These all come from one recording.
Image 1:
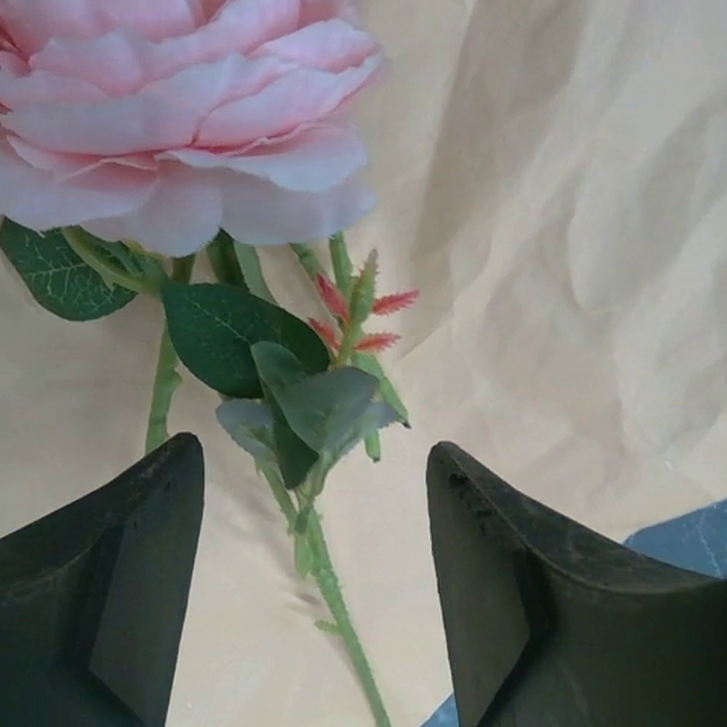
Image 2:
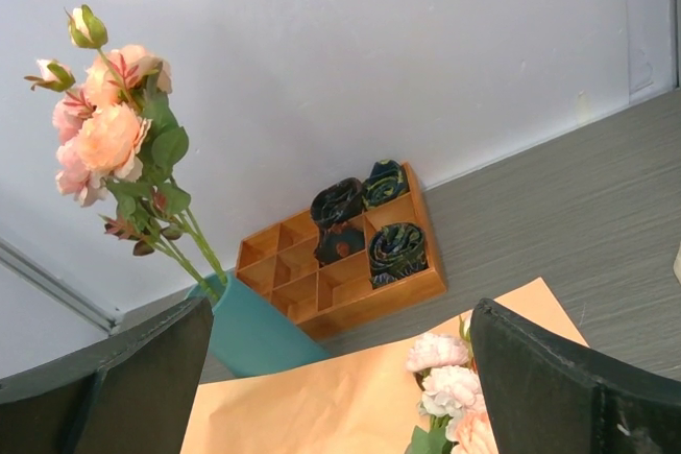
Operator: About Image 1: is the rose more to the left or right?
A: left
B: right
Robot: A
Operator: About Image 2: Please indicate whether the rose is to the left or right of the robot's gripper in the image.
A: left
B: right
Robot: A
